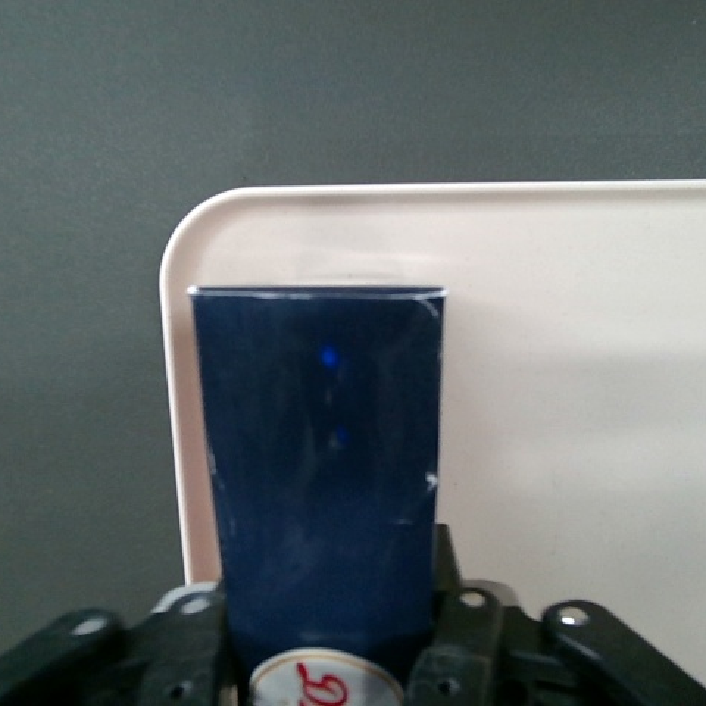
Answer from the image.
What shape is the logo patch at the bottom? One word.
Round

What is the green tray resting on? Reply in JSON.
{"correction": "The tray is not green; it is pale off-white.", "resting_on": "a dark grey surface"}

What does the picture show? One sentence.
A black gripper is at a dark blue box with a red and white logo, over a pale tray on a dark grey surface.

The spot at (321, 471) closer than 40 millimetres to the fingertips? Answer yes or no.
No.

